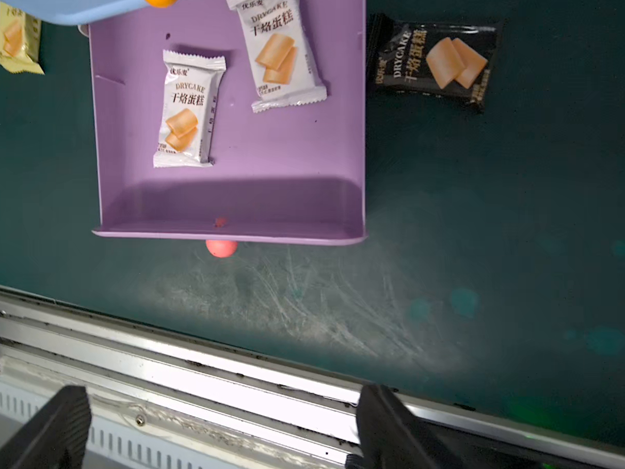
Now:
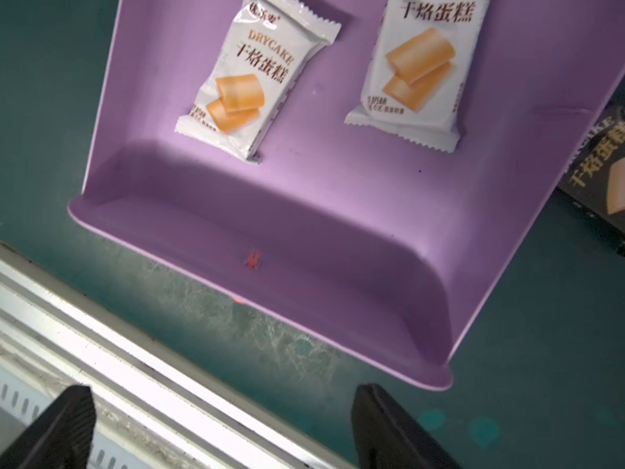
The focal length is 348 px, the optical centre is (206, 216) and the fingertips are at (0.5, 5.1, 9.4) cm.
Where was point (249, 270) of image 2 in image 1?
[219, 228]
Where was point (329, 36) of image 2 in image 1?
[222, 66]
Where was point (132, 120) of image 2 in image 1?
[125, 171]
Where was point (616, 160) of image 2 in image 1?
[427, 54]
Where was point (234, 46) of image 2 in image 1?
[169, 97]
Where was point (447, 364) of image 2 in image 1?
[364, 229]
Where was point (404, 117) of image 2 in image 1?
[283, 90]
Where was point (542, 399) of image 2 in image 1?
[490, 251]
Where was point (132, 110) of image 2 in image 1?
[123, 164]
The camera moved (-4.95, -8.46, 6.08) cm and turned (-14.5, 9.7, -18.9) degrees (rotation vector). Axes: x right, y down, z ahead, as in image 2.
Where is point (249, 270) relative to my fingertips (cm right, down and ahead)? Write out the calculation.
Same point in image 1: (219, 228)
Lens distortion: small
Corrected for the turn = (219, 228) rotated by (14.5, -9.7, 18.9) degrees = (170, 134)
Disparity in y = 134 - 270 = -136 px
Pixels from centre = 134 - 216 = -82 px
Depth = (focal length · move down - pixels from centre · move ahead) / disparity = (348 · (-8.46) - (-82) · 6.08) / (-136) = (-2944.08 - (-498.56)) / (-136) = -2445.52 / (-136) = 18.0 cm
Right of the camera ≈ 2.2 cm
Down from the camera ≈ 2.6 cm
From the fingertips = (right, down, depth) - fingertips = (2.2, 2.6, 18.0) - (0.5, 5.1, 9.4) = (1.7, -2.5, 8.6) cm
Between the fingers? no
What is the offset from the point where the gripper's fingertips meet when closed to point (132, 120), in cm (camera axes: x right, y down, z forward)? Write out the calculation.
Same point in image 1: (125, 171)
Lens distortion: small
Corrected for the turn = (125, 171) rotated by (14.5, -9.7, 18.9) degrees = (89, 34)
Disparity in y = 34 - 120 = -86 px
Pixels from centre = 34 - 216 = -182 px
Depth = (focal length · move down - pixels from centre · move ahead) / disparity = (348 · (-8.46) - (-182) · 6.08) / (-86) = (-2944.08 - (-1106.56)) / (-86) = -1837.52 / (-86) = 21.4 cm
Right of the camera ≈ -4.5 cm
Down from the camera ≈ -5.5 cm
From the fingertips = (right, down, depth) - fingertips = (-4.5, -5.5, 21.4) - (0.5, 5.1, 9.4) = (-5.0, -10.6, 12.0) cm
Between the fingers? no
